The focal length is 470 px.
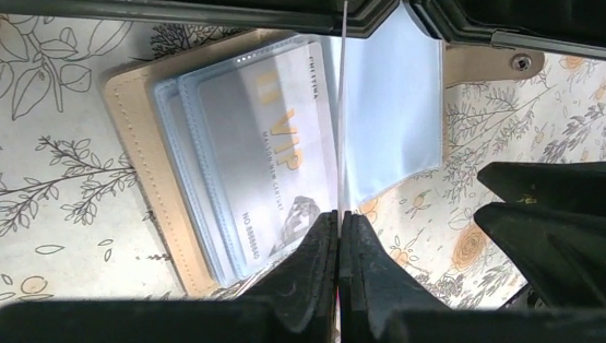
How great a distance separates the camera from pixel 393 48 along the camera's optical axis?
221 mm

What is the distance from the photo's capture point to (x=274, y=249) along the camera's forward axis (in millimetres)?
212

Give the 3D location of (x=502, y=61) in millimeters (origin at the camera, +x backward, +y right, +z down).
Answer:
(-275, 122, -67)

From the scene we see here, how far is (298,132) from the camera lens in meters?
0.195

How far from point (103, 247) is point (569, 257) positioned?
0.650 feet

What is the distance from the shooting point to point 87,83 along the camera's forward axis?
0.512ft

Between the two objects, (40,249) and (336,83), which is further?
(336,83)

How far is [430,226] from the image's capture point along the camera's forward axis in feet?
0.989

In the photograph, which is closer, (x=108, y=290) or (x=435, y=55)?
(x=108, y=290)

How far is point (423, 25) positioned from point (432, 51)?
8.7cm

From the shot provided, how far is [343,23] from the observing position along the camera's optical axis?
0.451ft

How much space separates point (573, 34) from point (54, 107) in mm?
175

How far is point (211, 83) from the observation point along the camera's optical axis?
0.166 metres

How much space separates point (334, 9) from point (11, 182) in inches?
4.48

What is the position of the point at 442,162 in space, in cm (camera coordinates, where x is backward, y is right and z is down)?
(-28.1, 8.6, -0.6)

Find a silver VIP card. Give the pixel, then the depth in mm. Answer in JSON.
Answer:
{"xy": [268, 144], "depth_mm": 188}

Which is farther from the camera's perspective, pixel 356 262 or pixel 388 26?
pixel 388 26

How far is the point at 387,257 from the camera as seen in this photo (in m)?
0.102

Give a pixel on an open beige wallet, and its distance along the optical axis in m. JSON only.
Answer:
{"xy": [141, 155], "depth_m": 0.175}
